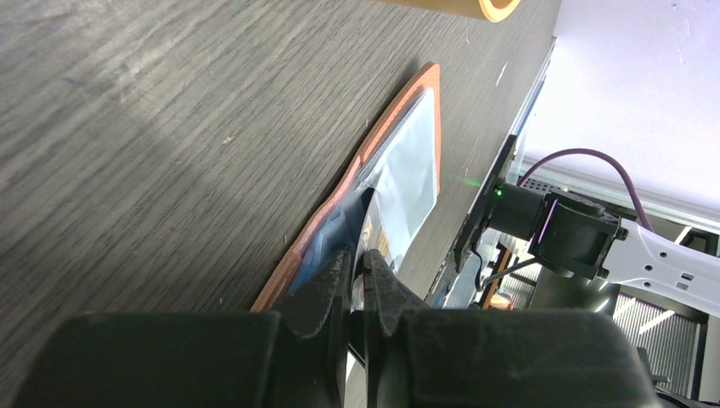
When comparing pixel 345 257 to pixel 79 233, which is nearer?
pixel 79 233

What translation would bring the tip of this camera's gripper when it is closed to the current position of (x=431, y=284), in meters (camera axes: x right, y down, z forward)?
(0.078, 0.064, 0.237)

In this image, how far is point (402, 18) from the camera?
0.134 m

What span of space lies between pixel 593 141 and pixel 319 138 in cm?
73.6

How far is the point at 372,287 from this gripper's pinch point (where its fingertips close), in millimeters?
56

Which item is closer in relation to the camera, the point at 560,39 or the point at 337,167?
the point at 337,167

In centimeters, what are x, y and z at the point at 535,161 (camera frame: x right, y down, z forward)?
(37.7, -9.8, 78.5)

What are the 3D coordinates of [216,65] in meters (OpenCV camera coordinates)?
(-0.029, -0.029, 0.075)

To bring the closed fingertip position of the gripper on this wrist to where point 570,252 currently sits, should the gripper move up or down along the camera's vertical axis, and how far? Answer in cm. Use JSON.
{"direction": "down", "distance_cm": 3.2}

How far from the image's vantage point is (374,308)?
80 millimetres

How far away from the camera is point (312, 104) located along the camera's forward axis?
0.106 meters

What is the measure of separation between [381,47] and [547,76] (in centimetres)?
62.6

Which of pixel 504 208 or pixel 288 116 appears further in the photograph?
pixel 504 208

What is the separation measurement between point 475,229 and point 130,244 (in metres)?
0.426

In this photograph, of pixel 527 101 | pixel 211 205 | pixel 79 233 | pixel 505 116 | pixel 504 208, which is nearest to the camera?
pixel 79 233

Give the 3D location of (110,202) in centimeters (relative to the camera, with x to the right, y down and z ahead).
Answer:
(-4.5, -0.1, 6.6)

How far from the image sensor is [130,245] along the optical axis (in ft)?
0.236

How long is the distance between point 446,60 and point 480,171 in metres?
0.235

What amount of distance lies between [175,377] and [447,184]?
0.896 feet

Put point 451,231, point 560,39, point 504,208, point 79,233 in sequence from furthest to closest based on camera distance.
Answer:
point 560,39 → point 504,208 → point 451,231 → point 79,233

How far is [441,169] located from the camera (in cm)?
25.3

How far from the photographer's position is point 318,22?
9.6 cm

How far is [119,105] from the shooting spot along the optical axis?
6.1cm

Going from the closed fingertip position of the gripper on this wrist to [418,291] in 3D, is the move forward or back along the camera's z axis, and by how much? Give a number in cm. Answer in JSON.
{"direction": "forward", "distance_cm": 18.6}

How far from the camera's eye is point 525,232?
44.0 cm

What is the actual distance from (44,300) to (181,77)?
0.149 feet

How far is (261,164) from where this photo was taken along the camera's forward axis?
97 millimetres
